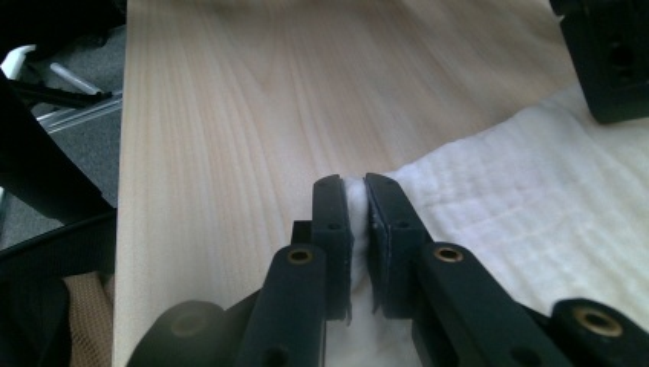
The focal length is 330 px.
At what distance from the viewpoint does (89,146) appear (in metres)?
1.10

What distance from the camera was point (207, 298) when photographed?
0.11 metres

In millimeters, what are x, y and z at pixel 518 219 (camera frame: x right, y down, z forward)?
(57, 11, 97)

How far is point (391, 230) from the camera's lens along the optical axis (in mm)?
73

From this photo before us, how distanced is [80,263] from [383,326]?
0.31 m

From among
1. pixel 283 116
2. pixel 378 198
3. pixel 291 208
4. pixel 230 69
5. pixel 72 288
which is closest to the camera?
pixel 378 198

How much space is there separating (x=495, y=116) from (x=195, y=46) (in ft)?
0.51

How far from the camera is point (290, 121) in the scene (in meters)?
0.14

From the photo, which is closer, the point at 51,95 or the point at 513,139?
the point at 513,139

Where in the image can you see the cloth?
[519,199]

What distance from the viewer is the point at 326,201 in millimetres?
86

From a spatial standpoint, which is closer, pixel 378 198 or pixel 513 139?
pixel 378 198

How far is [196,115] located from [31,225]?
3.870 feet

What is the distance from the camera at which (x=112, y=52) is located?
1302mm

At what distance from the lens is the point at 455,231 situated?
0.311 feet

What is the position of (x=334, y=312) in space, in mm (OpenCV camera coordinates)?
(2, 30, 77)

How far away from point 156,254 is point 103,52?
1.54 metres

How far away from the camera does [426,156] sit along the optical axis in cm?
12.5
